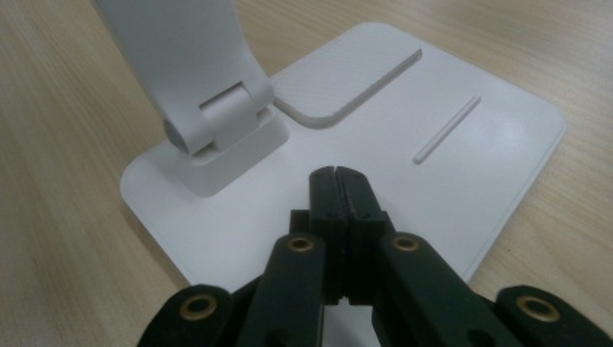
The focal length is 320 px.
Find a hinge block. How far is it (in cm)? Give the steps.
Pixel: (220, 136)
Edge pixels: (216, 95), (242, 137)
Size in pixels = √((242 − 216)² + (137 − 95)²) = 49 px
Physical size ≈ 1.7 cm
Depth = focal length × physical size / size in pixels = 320 × 1.7 / 49 = 11.1 cm
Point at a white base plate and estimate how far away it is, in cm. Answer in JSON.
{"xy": [463, 166], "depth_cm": 12.7}
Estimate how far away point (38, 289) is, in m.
0.114
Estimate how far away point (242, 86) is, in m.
0.108
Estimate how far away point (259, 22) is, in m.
0.229
